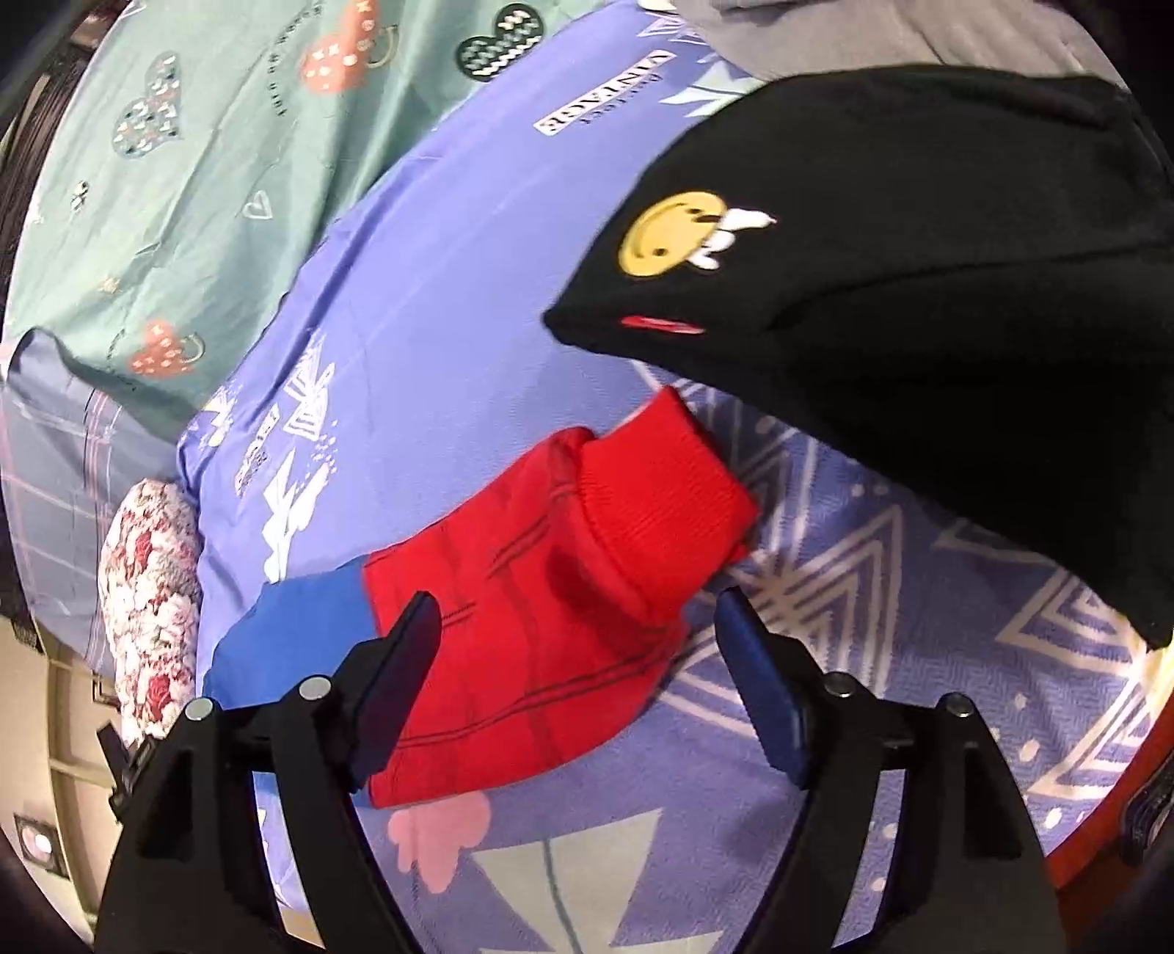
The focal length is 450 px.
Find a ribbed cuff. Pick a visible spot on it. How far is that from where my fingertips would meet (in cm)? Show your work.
Where the fingertips would meet: pixel (585, 603), depth ≈ 12.9 cm
Ribbed cuff: pixel (666, 508), depth ≈ 13.6 cm
Forward = object depth − fingertip depth = 13.6 − 12.9 = 0.7 cm
Right of the fingertips ≈ 2.5 cm
Down from the fingertips ≈ -2.8 cm
Distance = √(forward² + right² + down²) = √(0.7² + 2.5² + (-2.8)²) = 3.8 cm
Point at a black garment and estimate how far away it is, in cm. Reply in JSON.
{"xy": [952, 303], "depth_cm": 5.7}
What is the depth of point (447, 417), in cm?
28.7
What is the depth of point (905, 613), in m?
0.102
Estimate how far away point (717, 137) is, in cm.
14.3
